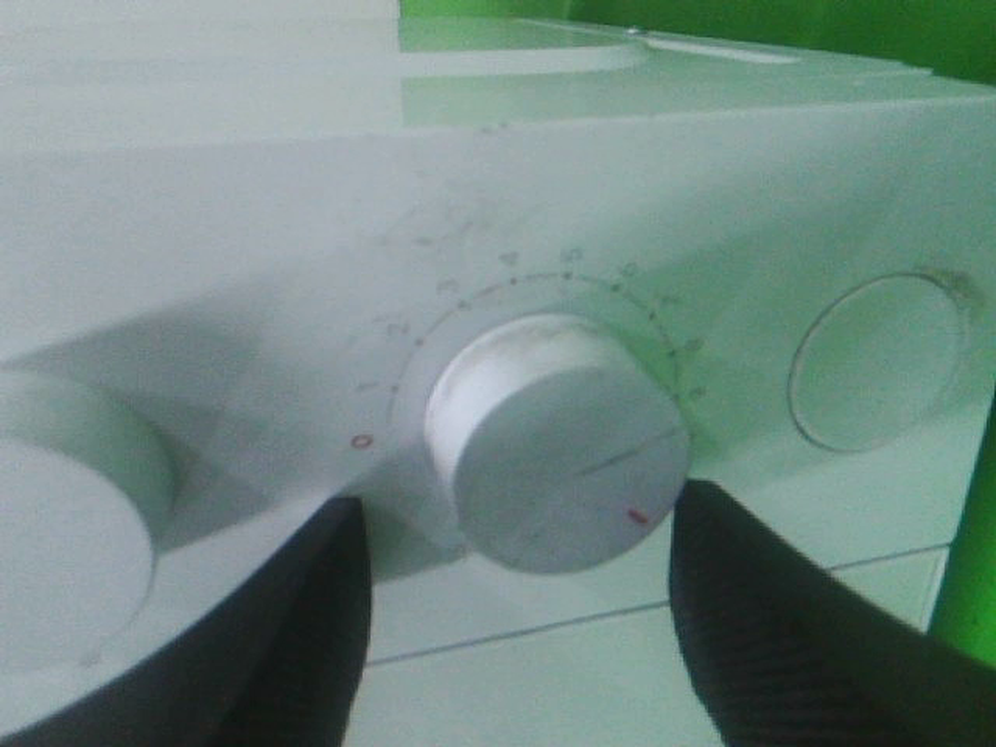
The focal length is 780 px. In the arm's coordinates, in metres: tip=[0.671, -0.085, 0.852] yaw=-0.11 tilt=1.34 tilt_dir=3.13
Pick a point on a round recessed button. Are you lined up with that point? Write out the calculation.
Round recessed button: at (880, 363)
Where the gripper would land if it went straight down: (501, 548)
Error right in the image ≈ -0.008 m (as if seen from straight overhead; perspective puts the point's pixel right of the landing spot)
Error up in the image ≈ 0.019 m
Image right, in the arm's axes = (cos(yaw), sin(yaw)) = (cos(-0.11), sin(-0.11)) = (0.994, -0.110)
Image up, in the arm's axes = (-sin(yaw), cos(yaw)) = (0.110, 0.994)
Move = error right × image right + error up × image up = -0.008 × (0.994, -0.110) + 0.019 × (0.110, 0.994) = (-0.006, 0.020) m
Goal = tip + move = (0.671, -0.085) + (-0.006, 0.020) = (0.665, -0.065) m
Distance to move = √((-0.006)² + 0.020²) = 0.021 m
Lined up (within 0.02 m)? 0.021 ≥ 0.02, so no
